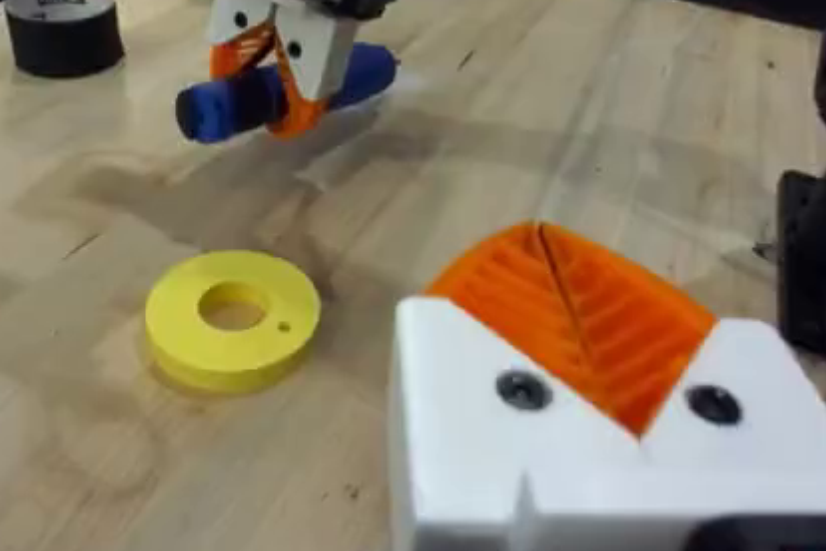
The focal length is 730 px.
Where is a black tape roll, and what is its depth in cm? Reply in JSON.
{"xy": [60, 14], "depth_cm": 56.8}
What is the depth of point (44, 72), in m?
0.575
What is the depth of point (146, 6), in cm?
70.9
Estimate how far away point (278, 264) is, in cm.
39.8
